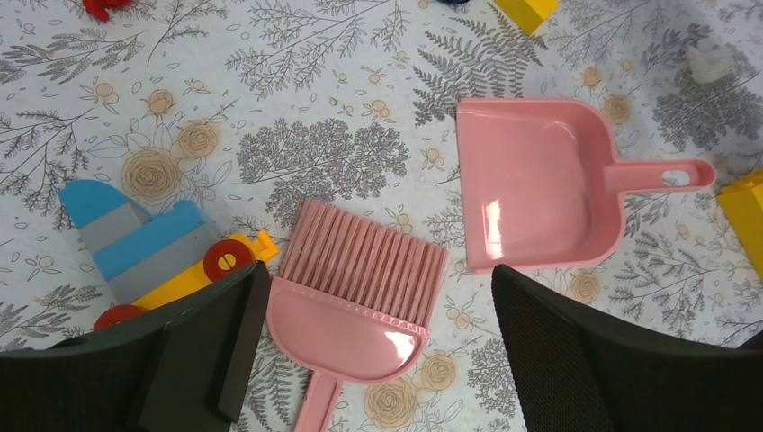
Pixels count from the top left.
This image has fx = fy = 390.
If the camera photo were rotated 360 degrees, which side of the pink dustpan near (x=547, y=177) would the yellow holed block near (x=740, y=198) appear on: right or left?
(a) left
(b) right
b
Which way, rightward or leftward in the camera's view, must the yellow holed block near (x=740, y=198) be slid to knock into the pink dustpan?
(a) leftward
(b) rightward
a
